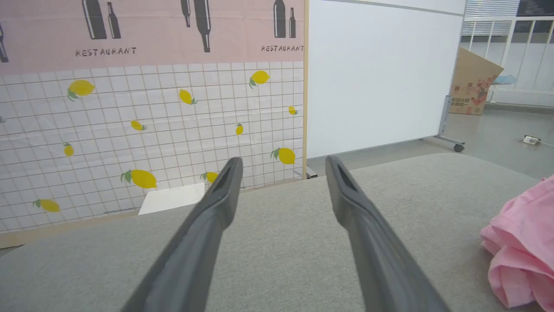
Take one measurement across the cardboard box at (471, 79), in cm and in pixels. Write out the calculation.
True size ≈ 55.5 cm
Opposite edges: (455, 113), (482, 57)
Size in the image = √((482 - 455)² + (113 - 57)²) = 62 px
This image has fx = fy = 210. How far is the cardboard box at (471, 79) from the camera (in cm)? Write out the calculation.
Distance from the camera = focal length · true size / size in the image = 210 · 55.5 / 62 = 188.0 cm
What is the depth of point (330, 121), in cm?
111.5
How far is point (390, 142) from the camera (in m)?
1.299
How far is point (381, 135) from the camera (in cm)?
125.8
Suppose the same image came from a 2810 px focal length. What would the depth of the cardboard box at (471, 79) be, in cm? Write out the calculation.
Distance from the camera = focal length · true size / size in the image = 2810 · 55.5 / 62 = 2515.4 cm
